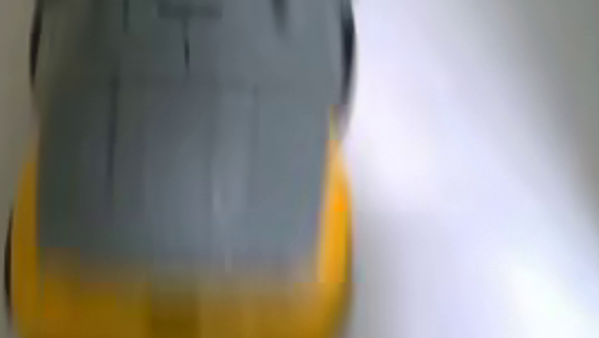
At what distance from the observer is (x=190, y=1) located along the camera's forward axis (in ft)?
0.31

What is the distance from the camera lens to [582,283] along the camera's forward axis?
6.56 inches

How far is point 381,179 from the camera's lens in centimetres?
16.6

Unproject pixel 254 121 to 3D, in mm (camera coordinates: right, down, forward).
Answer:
(-6, -6, 94)

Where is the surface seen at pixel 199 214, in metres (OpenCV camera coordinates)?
(-0.013, 0.006, 0.091)

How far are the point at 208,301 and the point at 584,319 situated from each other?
0.09 meters

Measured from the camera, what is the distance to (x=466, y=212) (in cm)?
16.7

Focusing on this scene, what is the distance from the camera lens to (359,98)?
0.17m

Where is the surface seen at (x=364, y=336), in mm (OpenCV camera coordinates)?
(13, 35, 155)

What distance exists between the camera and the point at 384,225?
16.3cm

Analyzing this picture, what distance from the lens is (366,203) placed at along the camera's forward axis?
0.16 m

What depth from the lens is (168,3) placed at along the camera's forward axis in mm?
95

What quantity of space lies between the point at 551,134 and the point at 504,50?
22 mm

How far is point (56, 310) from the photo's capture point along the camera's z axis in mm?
106

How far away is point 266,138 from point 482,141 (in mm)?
90

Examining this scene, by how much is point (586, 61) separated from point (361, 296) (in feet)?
0.25

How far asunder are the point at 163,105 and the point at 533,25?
4.61 inches
